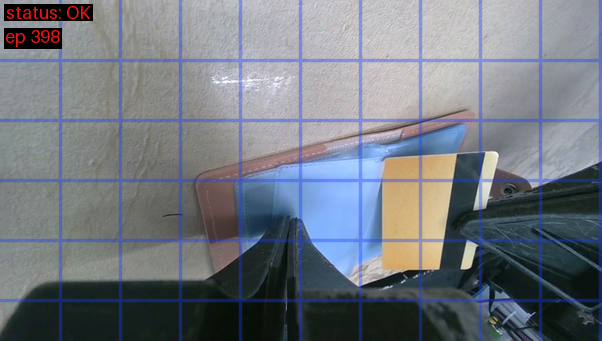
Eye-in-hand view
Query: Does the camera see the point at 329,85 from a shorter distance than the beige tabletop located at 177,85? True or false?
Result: False
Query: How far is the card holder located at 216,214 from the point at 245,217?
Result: 1.4 centimeters
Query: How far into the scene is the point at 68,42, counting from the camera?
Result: 7.6 centimeters
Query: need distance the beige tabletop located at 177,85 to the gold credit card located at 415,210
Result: 13.2 centimeters
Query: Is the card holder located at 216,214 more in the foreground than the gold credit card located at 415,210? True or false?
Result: True
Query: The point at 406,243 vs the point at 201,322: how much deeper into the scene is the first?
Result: 14.5 centimeters
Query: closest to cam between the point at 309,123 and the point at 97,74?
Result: The point at 97,74
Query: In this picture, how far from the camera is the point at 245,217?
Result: 14.0 centimeters
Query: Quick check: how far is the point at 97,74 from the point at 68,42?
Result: 1.0 centimeters
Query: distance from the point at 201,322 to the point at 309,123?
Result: 10.5 centimeters
